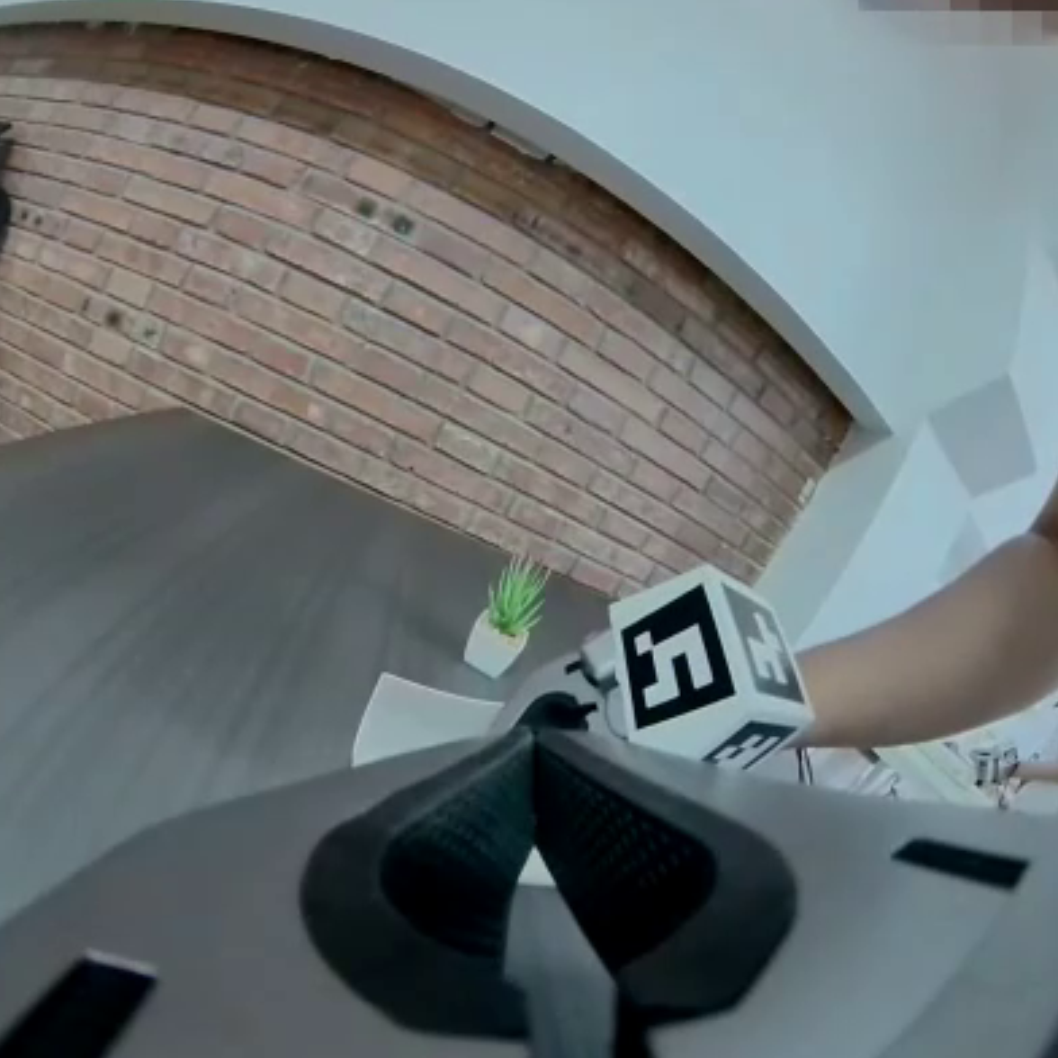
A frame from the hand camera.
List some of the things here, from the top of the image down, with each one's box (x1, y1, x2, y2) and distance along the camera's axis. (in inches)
- small potted green plant: [464, 556, 548, 677], 15.1 in
- white cube with marker: [610, 567, 812, 769], 5.6 in

